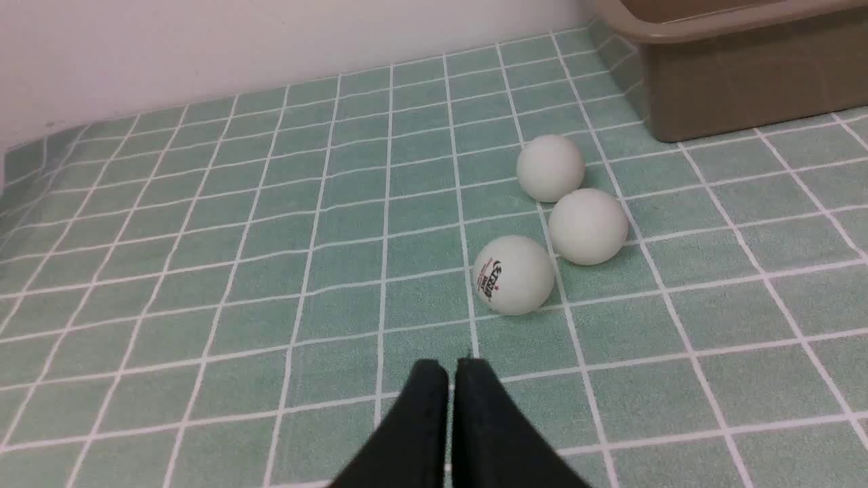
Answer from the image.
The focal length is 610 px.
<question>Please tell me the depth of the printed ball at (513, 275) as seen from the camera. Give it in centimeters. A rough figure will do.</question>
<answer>30 centimeters</answer>
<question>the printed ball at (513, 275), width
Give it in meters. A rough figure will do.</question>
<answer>0.04 meters</answer>
